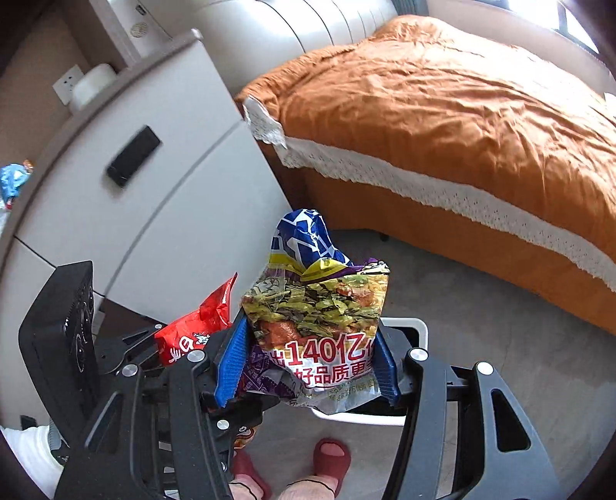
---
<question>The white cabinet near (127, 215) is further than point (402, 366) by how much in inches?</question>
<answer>~6.1in</answer>
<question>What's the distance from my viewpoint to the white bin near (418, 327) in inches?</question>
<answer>~15.9in</answer>
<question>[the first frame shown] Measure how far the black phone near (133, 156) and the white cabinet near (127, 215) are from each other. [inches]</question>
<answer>~2.9in</answer>
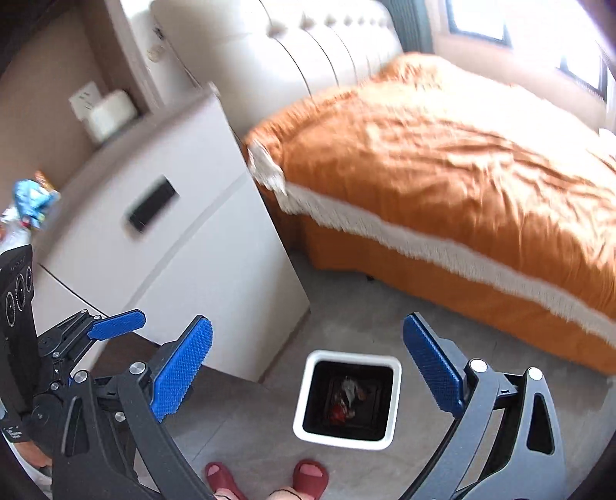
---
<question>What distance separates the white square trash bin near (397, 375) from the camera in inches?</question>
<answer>~16.8in</answer>
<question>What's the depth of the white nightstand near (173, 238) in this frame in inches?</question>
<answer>~12.1in</answer>
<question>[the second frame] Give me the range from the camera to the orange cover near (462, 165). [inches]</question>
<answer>~17.4in</answer>
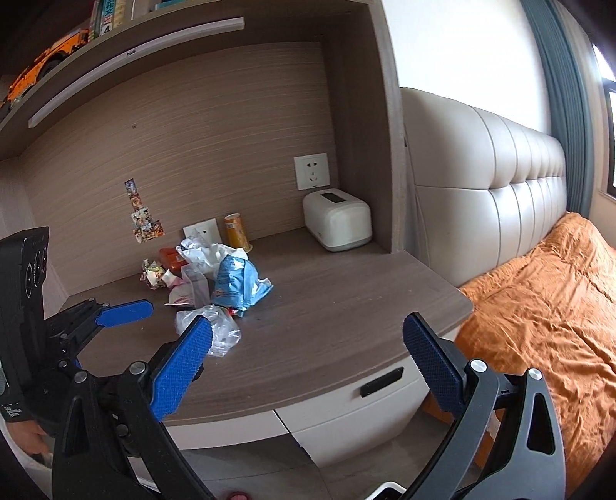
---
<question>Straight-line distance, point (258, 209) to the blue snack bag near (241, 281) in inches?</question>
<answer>~10.9in</answer>
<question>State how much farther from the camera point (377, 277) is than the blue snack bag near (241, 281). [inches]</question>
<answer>~2.4in</answer>
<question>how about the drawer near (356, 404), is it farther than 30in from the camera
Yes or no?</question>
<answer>No</answer>
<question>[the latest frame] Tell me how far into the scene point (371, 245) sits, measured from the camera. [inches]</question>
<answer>~19.6in</answer>
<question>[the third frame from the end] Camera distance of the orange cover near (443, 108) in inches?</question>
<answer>~14.6in</answer>
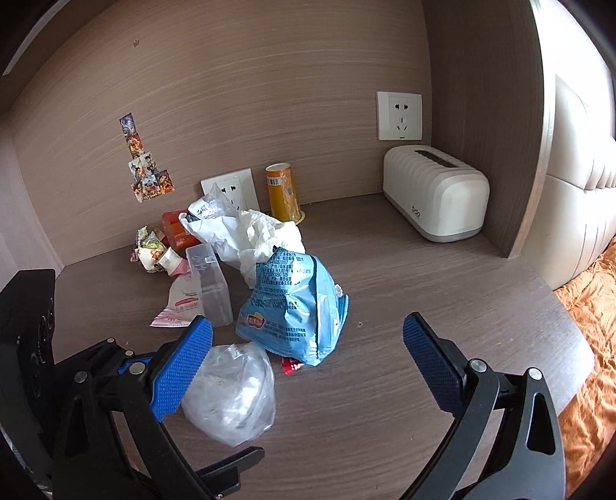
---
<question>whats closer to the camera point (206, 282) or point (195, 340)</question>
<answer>Point (195, 340)</answer>
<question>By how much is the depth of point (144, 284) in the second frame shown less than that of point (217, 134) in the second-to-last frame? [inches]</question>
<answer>7.0in</answer>
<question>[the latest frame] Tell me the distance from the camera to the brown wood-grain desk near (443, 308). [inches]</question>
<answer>~8.1in</answer>
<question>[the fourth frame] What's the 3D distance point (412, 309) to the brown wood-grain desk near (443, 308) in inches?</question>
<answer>~1.3in</answer>
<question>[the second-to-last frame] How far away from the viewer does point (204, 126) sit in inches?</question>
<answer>~17.4in</answer>
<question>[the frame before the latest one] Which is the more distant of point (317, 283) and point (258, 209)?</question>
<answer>Point (258, 209)</answer>
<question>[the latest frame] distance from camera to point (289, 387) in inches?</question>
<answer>~6.6in</answer>
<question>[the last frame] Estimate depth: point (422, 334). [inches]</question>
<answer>~3.5in</answer>
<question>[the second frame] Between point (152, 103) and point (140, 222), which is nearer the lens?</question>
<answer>Point (140, 222)</answer>
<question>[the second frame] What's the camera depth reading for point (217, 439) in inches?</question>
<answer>~24.7in</answer>
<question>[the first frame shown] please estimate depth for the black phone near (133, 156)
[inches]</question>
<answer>~8.0in</answer>
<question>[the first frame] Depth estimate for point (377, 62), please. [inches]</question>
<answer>~21.7in</answer>
